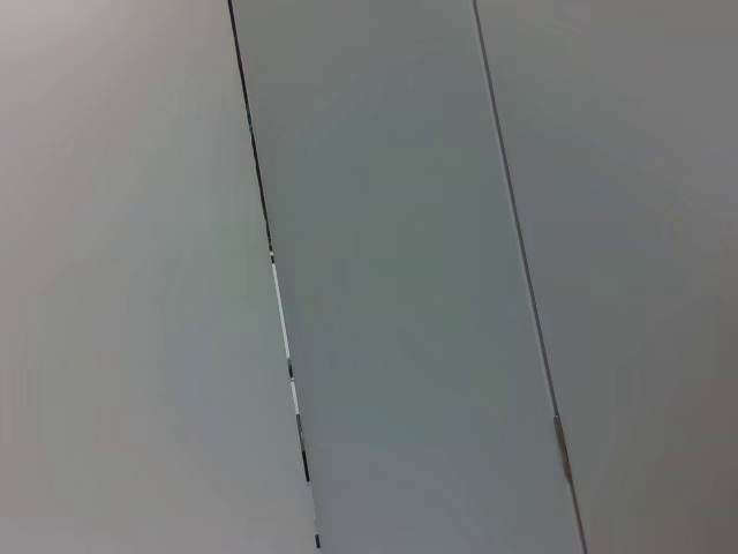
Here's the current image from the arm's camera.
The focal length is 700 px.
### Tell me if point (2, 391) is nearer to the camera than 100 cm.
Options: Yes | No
Yes

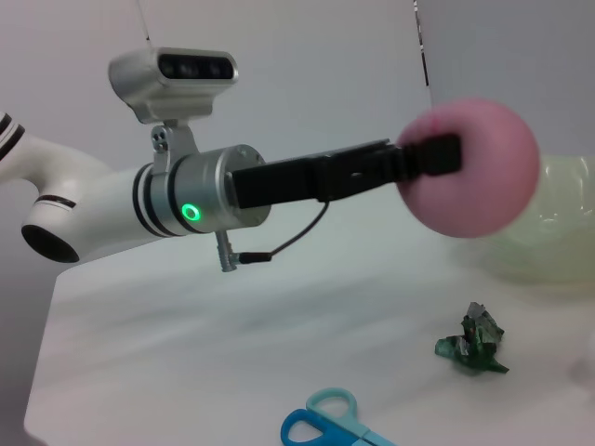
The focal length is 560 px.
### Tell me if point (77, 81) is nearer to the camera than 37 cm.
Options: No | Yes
No

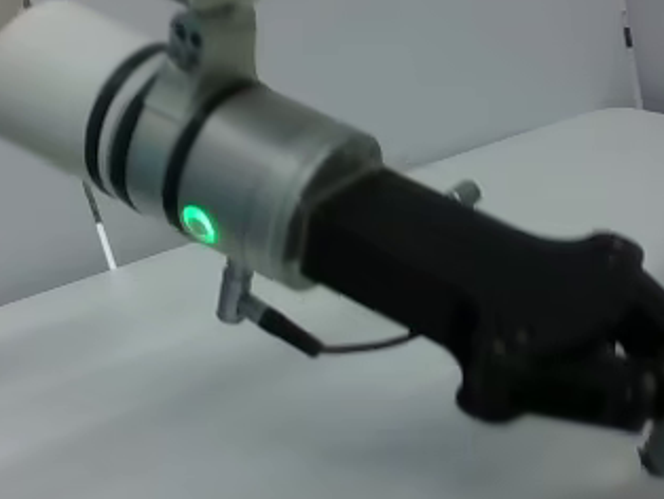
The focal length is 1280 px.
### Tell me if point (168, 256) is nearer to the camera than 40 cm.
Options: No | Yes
No

